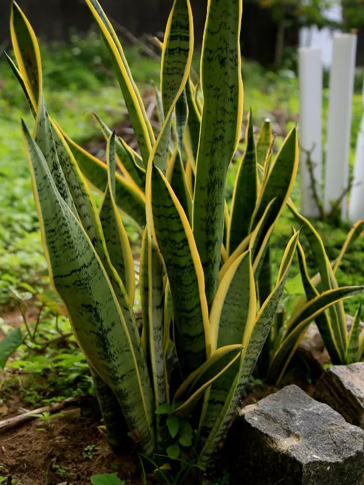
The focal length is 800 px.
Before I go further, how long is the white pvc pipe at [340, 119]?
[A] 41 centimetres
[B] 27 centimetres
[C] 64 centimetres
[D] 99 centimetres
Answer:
C
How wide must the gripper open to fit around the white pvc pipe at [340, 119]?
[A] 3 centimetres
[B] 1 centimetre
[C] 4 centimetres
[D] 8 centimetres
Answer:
D
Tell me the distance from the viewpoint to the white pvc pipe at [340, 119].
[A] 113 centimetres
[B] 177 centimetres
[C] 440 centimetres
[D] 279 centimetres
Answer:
D
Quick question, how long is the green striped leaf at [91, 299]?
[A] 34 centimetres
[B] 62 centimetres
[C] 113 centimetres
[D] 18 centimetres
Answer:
B
